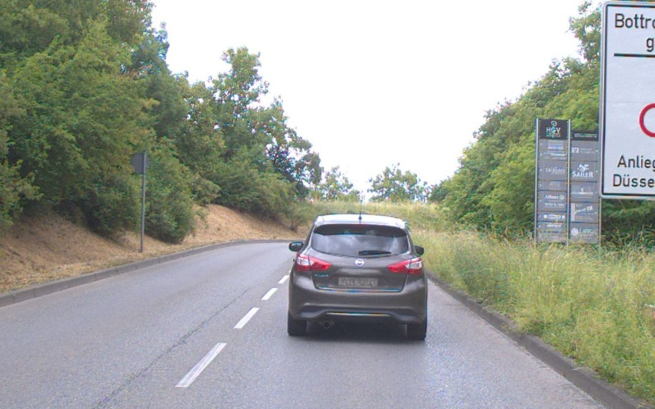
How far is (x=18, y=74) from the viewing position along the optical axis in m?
22.1

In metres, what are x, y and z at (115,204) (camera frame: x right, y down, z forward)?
(-6.60, -0.01, 30.76)

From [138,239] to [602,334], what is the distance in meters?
26.6

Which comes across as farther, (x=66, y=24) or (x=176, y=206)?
(x=176, y=206)

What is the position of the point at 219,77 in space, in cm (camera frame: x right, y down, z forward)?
(-745, -837, 6815)

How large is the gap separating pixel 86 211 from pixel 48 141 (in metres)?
8.86

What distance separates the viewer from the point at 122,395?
8.28m

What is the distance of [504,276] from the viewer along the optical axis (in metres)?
14.9

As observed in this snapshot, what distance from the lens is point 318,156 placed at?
72013 millimetres

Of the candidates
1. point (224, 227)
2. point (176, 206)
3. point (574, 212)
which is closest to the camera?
point (574, 212)

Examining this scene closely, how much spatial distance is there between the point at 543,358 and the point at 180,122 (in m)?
40.7

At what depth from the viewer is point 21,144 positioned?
22.0 metres

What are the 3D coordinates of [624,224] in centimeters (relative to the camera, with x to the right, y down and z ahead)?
(700, 45, 2309)

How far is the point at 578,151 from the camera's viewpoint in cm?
2101

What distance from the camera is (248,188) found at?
60569 millimetres

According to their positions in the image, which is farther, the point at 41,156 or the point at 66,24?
the point at 66,24

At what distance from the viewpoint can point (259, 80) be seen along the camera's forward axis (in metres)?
70.6

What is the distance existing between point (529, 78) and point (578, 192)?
61.0 feet

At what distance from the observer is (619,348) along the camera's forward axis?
851 cm

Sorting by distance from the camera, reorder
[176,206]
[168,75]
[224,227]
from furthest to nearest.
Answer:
[224,227], [168,75], [176,206]

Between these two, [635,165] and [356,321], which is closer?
[635,165]

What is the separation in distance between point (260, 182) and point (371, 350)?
4963cm

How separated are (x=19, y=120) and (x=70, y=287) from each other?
5.71m
